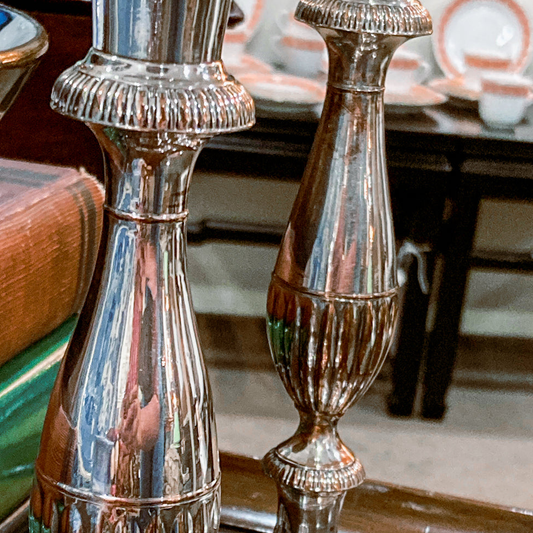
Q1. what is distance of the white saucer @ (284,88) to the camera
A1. 2309 millimetres.

